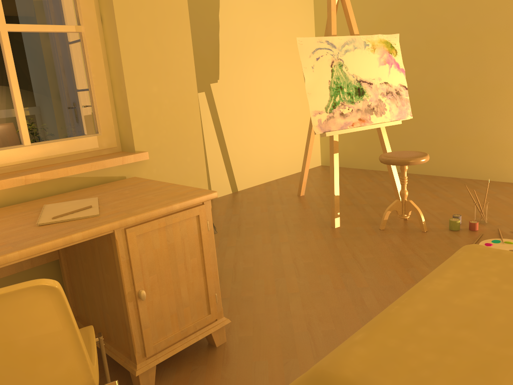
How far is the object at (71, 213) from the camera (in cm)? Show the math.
Endpoints: (39, 215), (98, 206)
True span ≈ 23.8 cm
Apparent span = sqrt((98 - 39)^2 + (215 - 206)^2) = 60 px
Focal length ≈ 440 px
Distance = focal length * true span / apparent span = 440 * 23.8 / 60 = 174.5 cm
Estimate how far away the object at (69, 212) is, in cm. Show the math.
Endpoints: (51, 218), (92, 206)
True span ≈ 16.2 cm
Apparent span = sqrt((92 - 51)^2 + (218 - 206)^2) = 43 px
Distance = focal length * true span / apparent span = 440 * 16.2 / 43 = 165.8 cm
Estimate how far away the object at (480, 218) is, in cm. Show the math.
Endpoints: (483, 205), (483, 223)
True span ≈ 13.8 cm
Apparent span = 223 - 205 = 18 px
Distance = focal length * true span / apparent span = 440 * 13.8 / 18 = 337.3 cm
